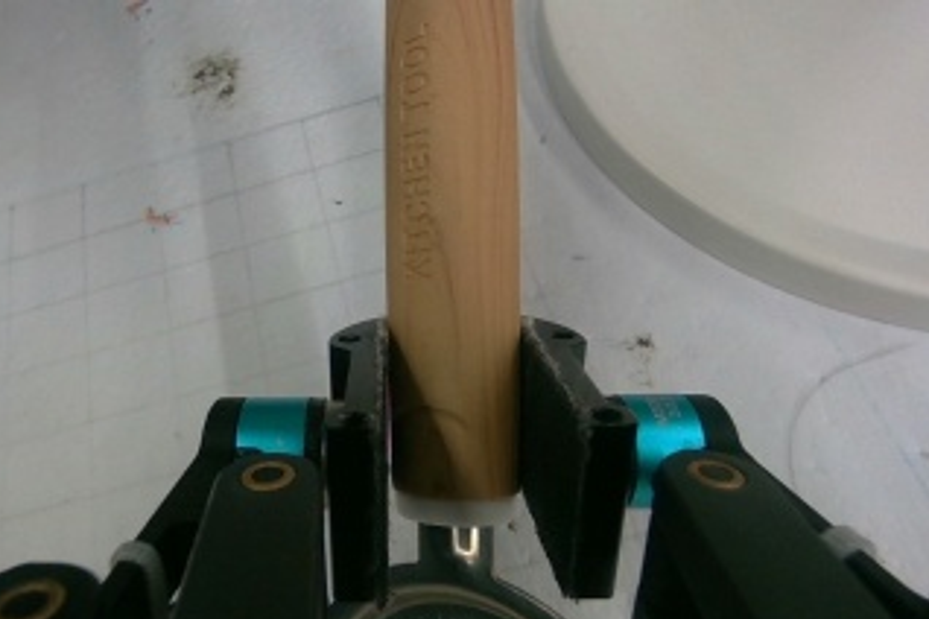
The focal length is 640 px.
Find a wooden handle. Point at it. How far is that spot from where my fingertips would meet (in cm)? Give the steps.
Where the fingertips would meet: pixel (436, 386), depth ≈ 11.2 cm
Wooden handle: pixel (451, 124), depth ≈ 9.0 cm
Ahead = object depth − fingertip depth = 9.0 − 11.2 = -2.2 cm
Right of the fingertips ≈ 0.0 cm
Down from the fingertips ≈ -3.8 cm
Total distance = √(ahead² + right² + down²) = √((-2.2)² + 0.0² + (-3.8)²) = 4.4 cm
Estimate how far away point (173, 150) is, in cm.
19.6
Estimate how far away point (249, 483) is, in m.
0.064
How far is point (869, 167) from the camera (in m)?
0.144
